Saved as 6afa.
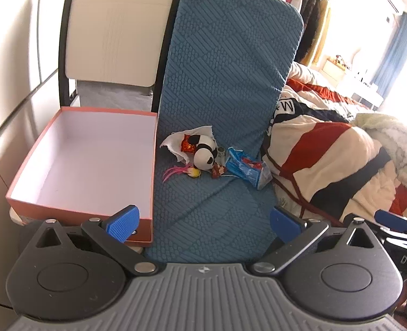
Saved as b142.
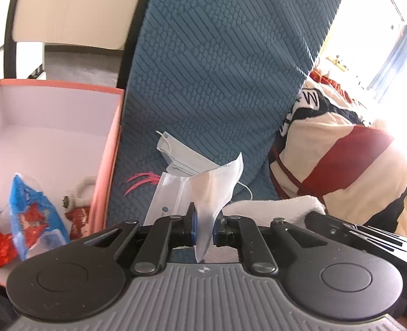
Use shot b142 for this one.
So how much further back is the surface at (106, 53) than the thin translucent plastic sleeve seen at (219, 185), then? 1370 mm
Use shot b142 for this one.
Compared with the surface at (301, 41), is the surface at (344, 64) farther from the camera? Yes
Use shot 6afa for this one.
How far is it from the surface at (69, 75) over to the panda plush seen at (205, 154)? 486 mm
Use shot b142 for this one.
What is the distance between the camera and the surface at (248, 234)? 85 mm
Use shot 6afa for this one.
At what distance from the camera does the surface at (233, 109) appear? 581 mm
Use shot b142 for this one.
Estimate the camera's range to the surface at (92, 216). 169 mm
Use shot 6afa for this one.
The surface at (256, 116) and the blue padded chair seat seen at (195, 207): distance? 335 mm
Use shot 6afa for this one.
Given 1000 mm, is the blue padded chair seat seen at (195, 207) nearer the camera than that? Yes
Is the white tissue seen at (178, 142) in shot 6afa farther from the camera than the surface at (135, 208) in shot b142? Yes
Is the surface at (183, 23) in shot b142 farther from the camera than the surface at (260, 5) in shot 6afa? No
